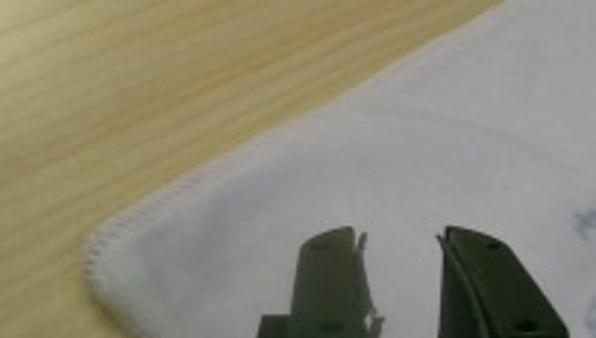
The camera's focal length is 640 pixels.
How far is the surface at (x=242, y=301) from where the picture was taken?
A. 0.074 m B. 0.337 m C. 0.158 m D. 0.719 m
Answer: C. 0.158 m
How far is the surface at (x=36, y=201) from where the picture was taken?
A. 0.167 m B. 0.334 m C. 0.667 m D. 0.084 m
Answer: A. 0.167 m
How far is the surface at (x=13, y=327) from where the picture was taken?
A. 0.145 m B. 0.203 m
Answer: A. 0.145 m
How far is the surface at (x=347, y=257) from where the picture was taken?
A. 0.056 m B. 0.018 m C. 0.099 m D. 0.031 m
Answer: C. 0.099 m
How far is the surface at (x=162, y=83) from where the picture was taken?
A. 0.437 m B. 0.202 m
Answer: B. 0.202 m
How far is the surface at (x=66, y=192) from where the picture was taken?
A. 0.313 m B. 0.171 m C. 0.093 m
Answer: B. 0.171 m
